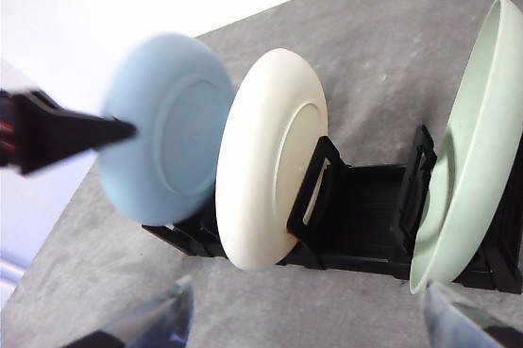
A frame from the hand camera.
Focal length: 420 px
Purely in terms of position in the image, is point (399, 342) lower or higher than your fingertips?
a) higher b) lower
b) lower
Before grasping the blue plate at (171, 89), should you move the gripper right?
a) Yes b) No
b) No
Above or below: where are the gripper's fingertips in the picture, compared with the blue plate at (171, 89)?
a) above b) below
b) below
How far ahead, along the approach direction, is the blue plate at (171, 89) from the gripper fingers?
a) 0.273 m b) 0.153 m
a) 0.273 m
